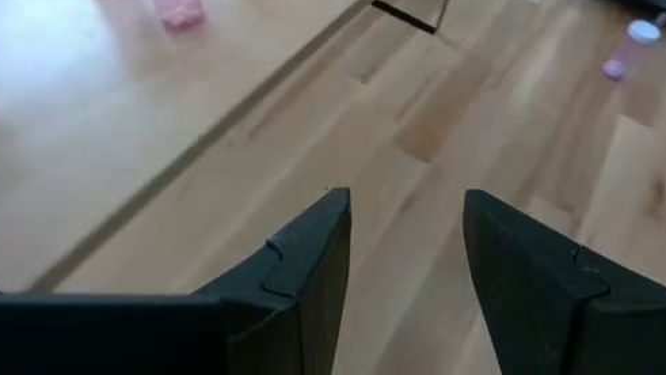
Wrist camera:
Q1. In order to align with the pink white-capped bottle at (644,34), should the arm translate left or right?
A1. Right.

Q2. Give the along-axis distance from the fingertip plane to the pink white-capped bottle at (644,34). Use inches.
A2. 13.2 inches.

